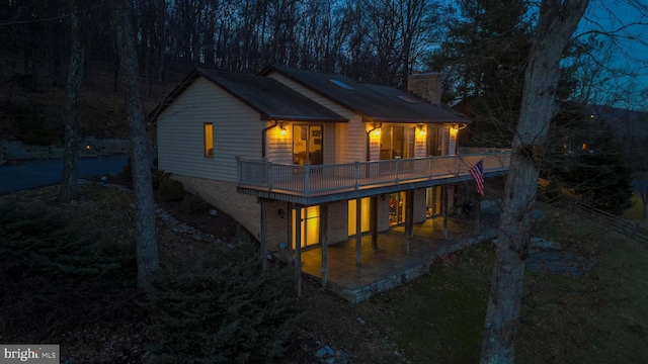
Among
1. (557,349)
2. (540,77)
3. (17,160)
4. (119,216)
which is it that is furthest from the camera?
(17,160)

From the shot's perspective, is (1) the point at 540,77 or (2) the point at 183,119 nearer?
(1) the point at 540,77

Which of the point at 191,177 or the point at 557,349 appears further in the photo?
the point at 191,177

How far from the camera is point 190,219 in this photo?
13.9 m

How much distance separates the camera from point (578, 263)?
8.41 metres

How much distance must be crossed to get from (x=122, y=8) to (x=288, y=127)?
20.8ft

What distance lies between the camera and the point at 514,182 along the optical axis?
7.52 m

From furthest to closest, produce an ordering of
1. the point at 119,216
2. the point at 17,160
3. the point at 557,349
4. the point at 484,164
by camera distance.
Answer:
the point at 17,160 > the point at 484,164 > the point at 119,216 > the point at 557,349

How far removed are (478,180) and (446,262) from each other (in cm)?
365

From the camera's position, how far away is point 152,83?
4159 cm

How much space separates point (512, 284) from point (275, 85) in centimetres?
1227

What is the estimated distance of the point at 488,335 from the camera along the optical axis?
805 centimetres

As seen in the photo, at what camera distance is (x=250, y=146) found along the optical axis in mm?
13359

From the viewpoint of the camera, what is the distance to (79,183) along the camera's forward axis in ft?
52.0

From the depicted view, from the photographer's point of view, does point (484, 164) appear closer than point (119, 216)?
No

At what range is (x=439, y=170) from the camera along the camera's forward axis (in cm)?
1572

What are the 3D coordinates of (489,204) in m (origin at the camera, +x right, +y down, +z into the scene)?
(11.16, 1.54, 25.41)

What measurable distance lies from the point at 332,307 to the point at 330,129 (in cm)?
750

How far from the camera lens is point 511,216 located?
7.59 metres

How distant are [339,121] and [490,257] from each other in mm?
9106

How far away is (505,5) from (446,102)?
2616 cm

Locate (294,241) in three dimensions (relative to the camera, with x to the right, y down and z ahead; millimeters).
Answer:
(-1141, 2263, 14391)

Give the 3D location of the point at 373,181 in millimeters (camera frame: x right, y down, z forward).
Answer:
(1668, -17, 12797)
